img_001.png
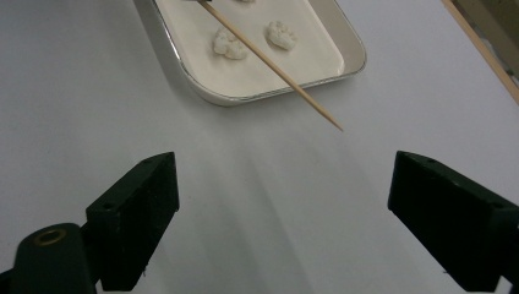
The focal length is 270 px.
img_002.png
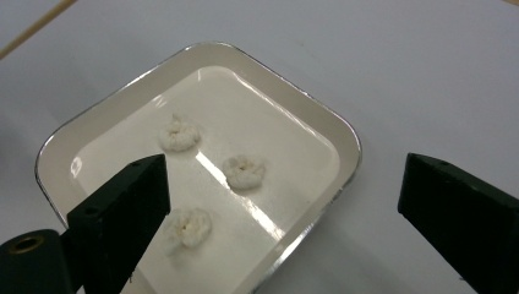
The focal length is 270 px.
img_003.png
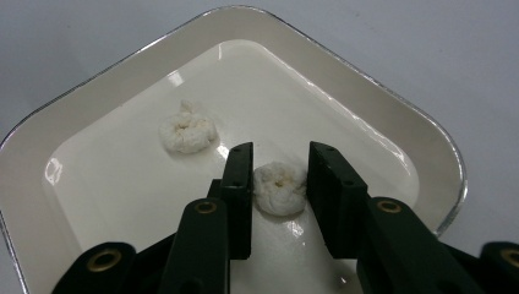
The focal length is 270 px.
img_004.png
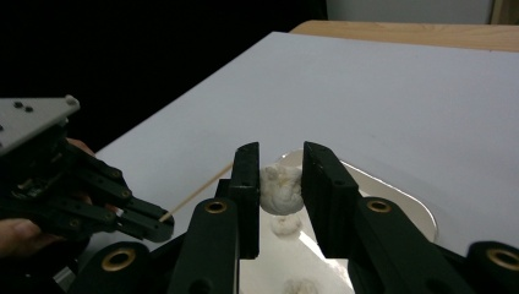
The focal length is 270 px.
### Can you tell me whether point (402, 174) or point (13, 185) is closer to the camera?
point (13, 185)

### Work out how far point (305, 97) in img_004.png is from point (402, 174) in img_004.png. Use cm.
17.8

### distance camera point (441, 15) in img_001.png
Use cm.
34.0

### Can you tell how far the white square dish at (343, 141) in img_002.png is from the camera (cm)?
16.1

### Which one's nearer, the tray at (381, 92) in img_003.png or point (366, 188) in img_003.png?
point (366, 188) in img_003.png

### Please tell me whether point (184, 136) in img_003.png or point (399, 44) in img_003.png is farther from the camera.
point (399, 44) in img_003.png

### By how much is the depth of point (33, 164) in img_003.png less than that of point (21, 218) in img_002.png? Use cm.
3.0

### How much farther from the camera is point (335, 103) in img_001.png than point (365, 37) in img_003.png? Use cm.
4.8

